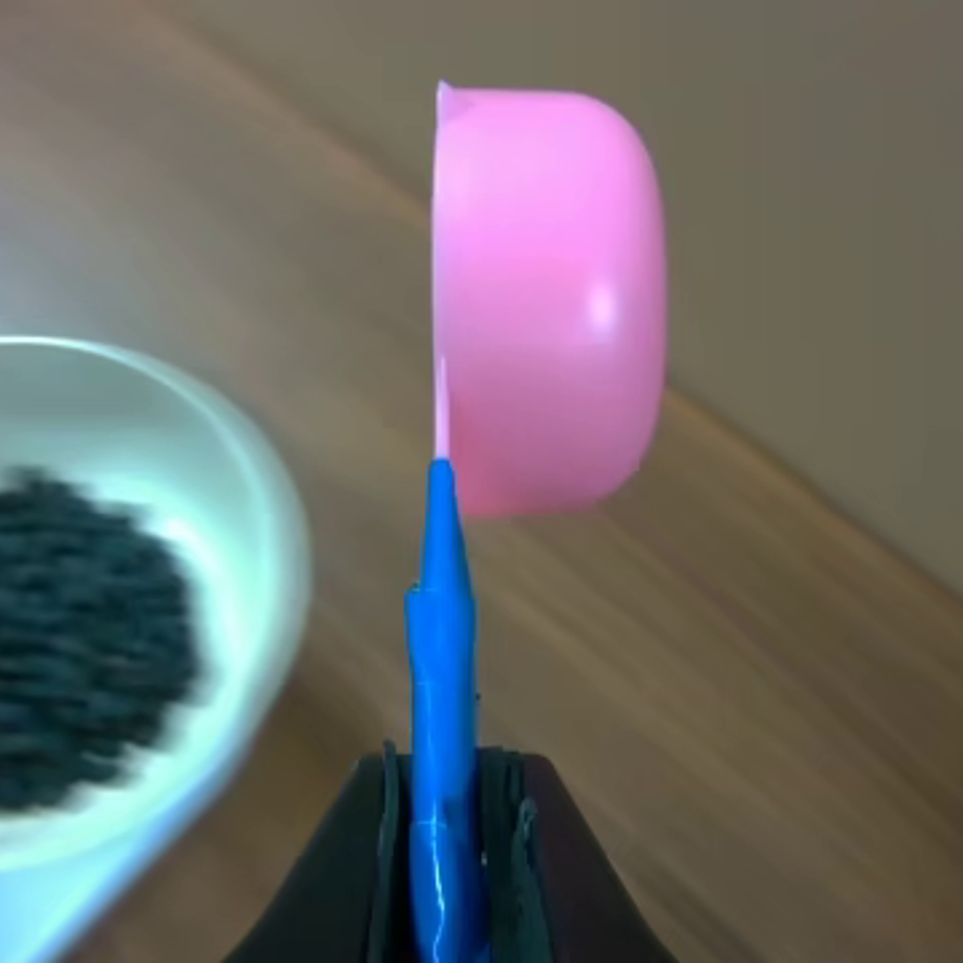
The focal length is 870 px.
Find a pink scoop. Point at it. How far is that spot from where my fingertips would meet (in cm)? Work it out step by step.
Where the fingertips would meet: pixel (457, 798), depth ≈ 9.5 cm
Pink scoop: pixel (549, 215), depth ≈ 12.7 cm
Ahead = object depth − fingertip depth = 12.7 − 9.5 = 3.2 cm
Right of the fingertips ≈ 1.3 cm
Down from the fingertips ≈ -7.3 cm
Straight-line distance = √(ahead² + right² + down²) = √(3.2² + 1.3² + (-7.3)²) = 8.1 cm
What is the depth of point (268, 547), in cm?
28.3
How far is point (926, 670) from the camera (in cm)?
43.1
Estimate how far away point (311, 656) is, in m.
0.365
